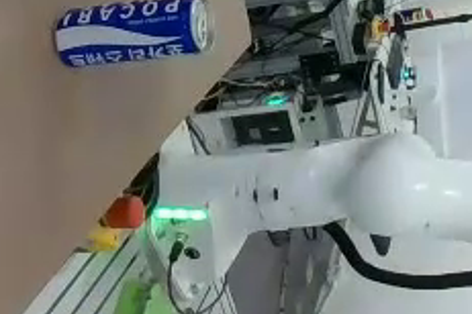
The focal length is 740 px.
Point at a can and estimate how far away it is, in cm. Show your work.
Position in the image: (152, 29)
Opposite edges: (129, 3), (137, 59)
Size in pixels = sqrt((137 - 129)^2 + (59 - 3)^2) = 57 px
Actual size: about 4.8 cm
Depth = focal length * actual size / size in pixels = 740 * 4.8 / 57 = 62.3 cm
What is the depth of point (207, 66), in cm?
95.5
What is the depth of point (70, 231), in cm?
60.2
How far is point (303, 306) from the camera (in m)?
3.999
